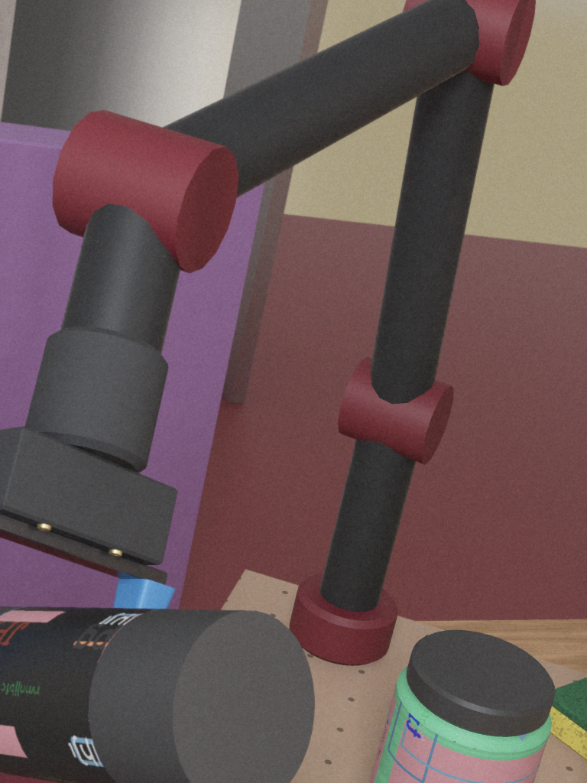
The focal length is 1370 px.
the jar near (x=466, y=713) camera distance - 25 in
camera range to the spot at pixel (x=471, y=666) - 27 in
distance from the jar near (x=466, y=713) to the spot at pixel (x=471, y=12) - 14 in
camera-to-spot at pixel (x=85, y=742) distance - 17 in
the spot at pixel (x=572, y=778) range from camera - 33 in
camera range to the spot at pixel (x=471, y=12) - 28 in
